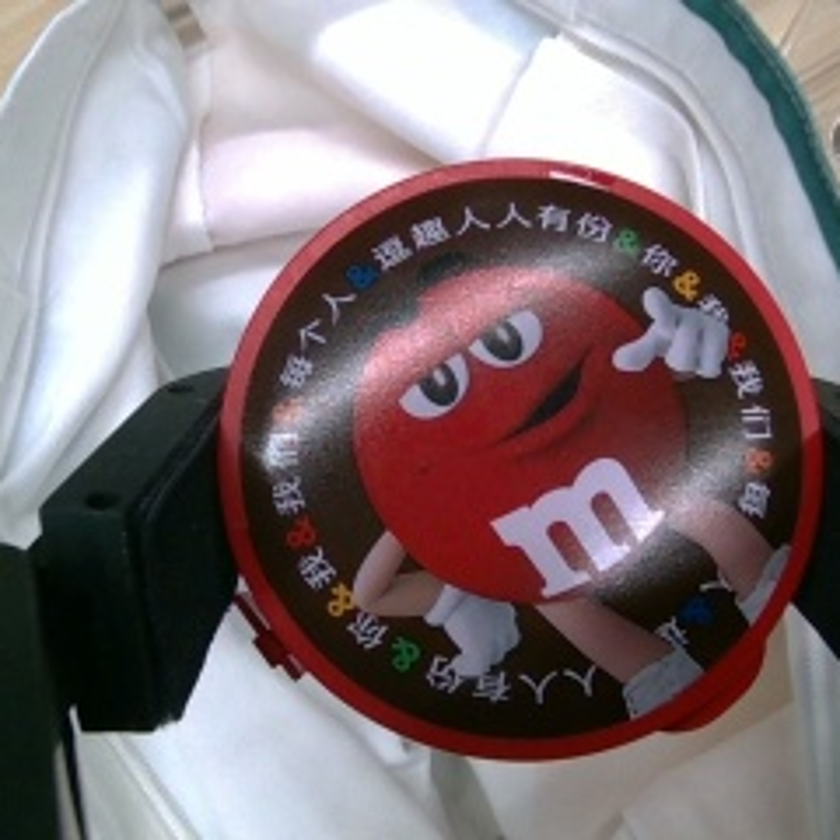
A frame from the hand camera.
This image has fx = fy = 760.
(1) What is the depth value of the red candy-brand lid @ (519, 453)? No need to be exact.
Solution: Approximately 8 cm.
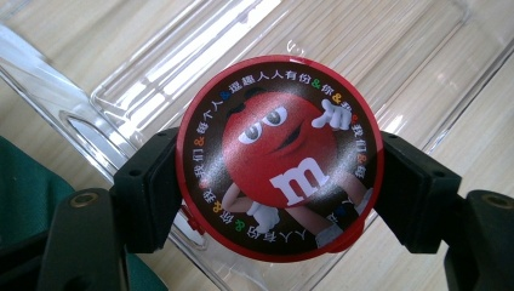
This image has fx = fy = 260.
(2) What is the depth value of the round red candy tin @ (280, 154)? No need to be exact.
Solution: Approximately 8 cm.
